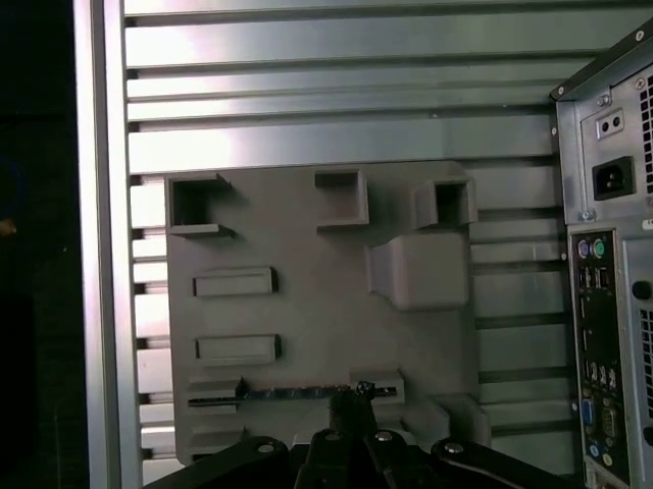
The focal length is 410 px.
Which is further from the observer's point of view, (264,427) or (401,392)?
(264,427)

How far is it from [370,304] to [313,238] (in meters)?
0.062

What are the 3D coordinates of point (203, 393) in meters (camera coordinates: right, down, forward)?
(-0.078, 0.093, 0.260)

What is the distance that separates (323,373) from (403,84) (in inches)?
8.67

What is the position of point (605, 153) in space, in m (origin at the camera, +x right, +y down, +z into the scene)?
(0.187, -0.065, 0.267)

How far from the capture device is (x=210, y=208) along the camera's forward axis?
11.35 inches

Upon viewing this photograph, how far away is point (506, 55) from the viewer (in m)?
0.304

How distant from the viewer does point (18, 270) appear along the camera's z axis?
3.593 feet

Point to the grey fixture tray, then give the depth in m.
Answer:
(306, 307), 0.286 m

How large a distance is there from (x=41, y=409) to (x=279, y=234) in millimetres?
1165

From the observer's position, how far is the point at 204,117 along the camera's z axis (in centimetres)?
29.7

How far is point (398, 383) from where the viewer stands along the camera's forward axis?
26.3 centimetres

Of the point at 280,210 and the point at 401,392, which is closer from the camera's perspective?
the point at 401,392

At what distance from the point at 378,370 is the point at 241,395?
0.096m

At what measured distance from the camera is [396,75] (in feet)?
0.989

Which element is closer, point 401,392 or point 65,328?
point 401,392

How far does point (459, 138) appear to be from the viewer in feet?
0.984

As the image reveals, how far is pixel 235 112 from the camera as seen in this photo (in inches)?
11.73
